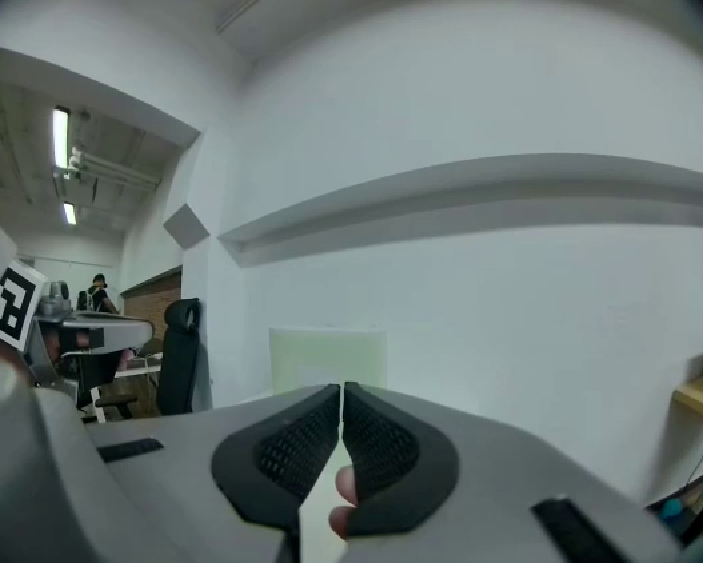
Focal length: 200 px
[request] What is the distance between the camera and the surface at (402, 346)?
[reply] 63.8 cm
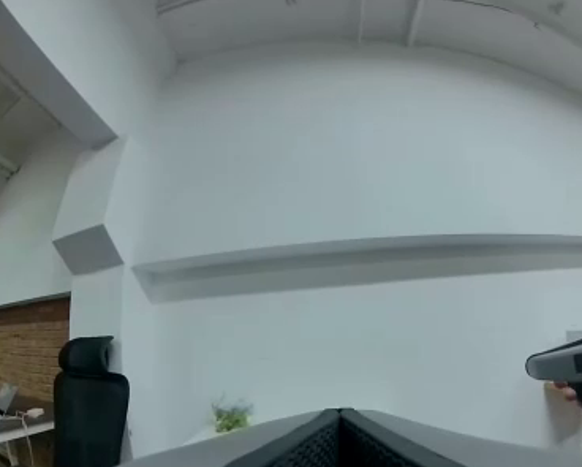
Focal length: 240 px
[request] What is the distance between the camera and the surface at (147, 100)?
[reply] 140.5 cm
